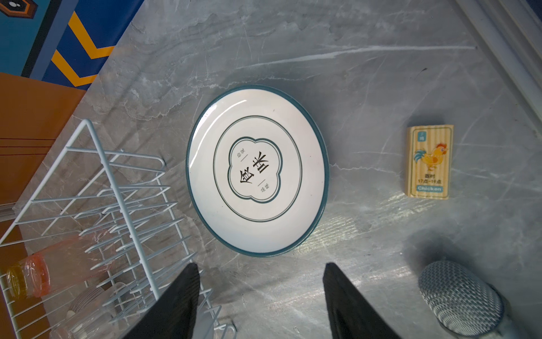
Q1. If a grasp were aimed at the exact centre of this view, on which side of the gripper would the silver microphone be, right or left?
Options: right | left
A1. right

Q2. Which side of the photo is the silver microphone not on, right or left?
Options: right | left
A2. left

